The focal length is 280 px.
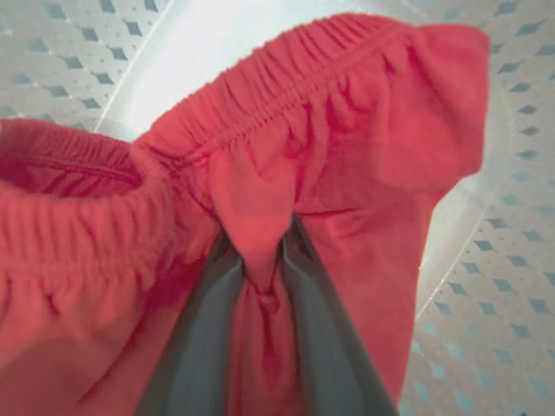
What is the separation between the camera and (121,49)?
129 millimetres

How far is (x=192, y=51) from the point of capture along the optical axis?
13.9cm

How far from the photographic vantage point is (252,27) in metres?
0.138

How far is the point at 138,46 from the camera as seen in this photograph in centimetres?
13.3

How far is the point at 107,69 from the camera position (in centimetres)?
13.0

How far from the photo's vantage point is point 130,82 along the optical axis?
0.456ft

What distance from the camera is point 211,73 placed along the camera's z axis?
14.2 cm

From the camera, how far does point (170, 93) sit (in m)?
0.144
